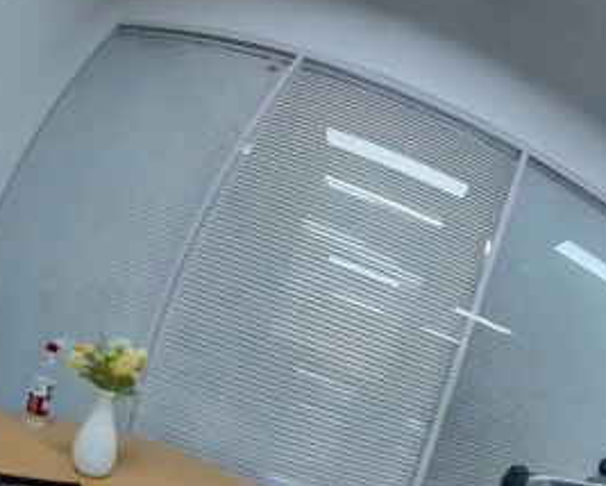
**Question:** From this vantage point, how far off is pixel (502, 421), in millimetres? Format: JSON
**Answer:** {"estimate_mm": 1022}

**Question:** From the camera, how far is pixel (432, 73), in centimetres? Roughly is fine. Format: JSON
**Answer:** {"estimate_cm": 162}

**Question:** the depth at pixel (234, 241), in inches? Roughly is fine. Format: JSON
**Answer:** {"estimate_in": 55}

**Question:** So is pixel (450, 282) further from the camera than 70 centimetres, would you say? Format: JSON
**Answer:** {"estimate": true}

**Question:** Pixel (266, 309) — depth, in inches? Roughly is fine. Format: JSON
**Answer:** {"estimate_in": 51}

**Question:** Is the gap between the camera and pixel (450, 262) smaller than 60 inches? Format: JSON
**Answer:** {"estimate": true}

